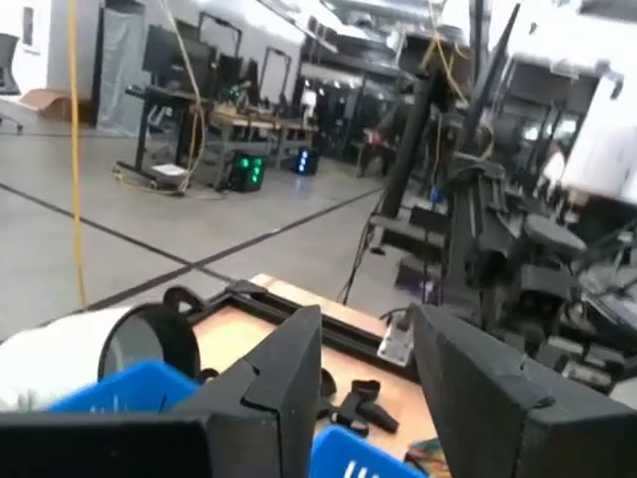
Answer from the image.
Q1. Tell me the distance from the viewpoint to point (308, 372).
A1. 8.1 centimetres

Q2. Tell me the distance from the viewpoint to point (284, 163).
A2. 614.4 centimetres

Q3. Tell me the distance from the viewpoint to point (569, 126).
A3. 448.0 centimetres

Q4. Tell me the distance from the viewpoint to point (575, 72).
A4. 440.5 centimetres

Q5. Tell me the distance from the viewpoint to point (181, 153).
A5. 469.1 centimetres

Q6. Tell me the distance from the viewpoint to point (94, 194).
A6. 374.2 centimetres

